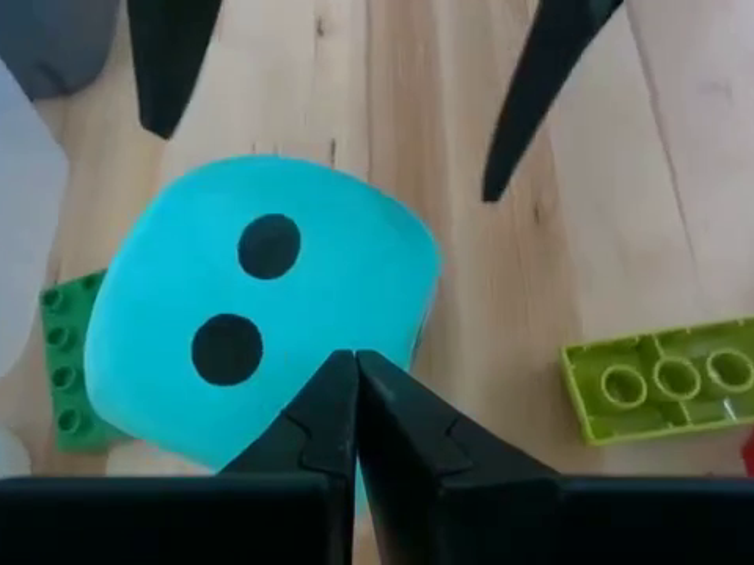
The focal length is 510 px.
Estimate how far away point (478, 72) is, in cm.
23.3
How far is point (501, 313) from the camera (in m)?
0.19
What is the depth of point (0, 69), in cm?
19.3
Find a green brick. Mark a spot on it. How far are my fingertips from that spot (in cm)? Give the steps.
Where the fingertips would meet: at (360, 375), depth ≈ 11.0 cm
Green brick: at (702, 377), depth ≈ 15.6 cm
Ahead = object depth - fingertip depth = 15.6 - 11.0 = 4.6 cm
Right of the fingertips ≈ 11.1 cm
Down from the fingertips ≈ 0.9 cm
Total distance = sqrt(ahead^2 + right^2 + down^2) = sqrt(4.6^2 + 11.1^2 + 0.9^2) = 12.0 cm
